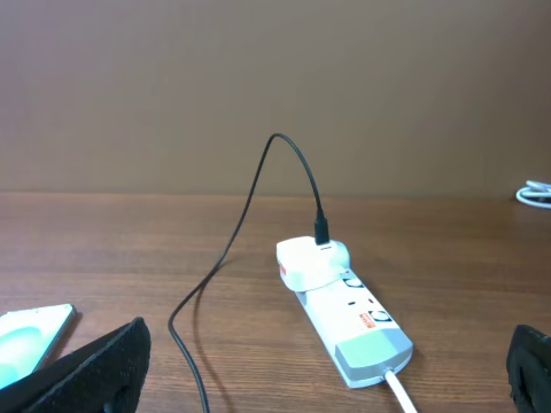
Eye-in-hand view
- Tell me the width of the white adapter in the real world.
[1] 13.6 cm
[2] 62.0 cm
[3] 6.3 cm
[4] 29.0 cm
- [3] 6.3 cm
